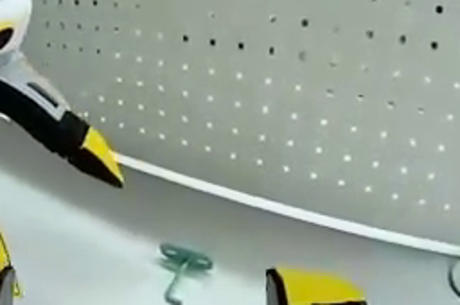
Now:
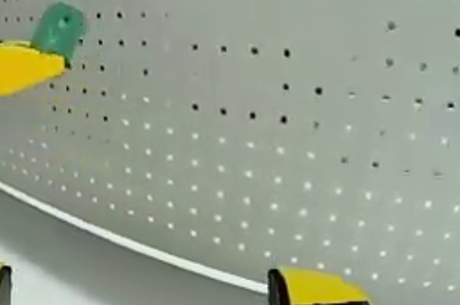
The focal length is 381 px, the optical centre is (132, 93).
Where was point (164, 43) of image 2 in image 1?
out of view
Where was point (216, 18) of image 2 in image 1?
out of view
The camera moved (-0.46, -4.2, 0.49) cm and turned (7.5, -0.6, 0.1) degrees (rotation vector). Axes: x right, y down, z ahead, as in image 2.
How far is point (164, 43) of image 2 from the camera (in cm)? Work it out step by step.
In image 1: out of view, so can't triangulate
Depth ~ 32.6 cm
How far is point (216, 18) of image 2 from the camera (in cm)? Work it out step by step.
In image 1: out of view, so can't triangulate
Depth ~ 29.2 cm
